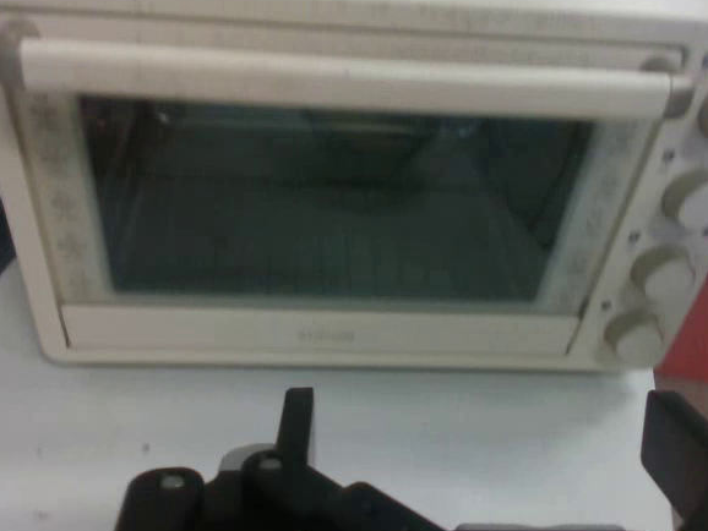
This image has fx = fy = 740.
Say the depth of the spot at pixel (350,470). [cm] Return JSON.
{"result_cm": 55.1}
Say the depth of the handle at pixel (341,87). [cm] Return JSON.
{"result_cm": 39.1}
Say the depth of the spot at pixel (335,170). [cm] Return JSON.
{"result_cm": 49.6}
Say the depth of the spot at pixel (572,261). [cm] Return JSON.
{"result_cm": 54.6}
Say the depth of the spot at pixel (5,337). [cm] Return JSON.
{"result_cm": 61.8}
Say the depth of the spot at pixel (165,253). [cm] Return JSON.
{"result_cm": 52.6}
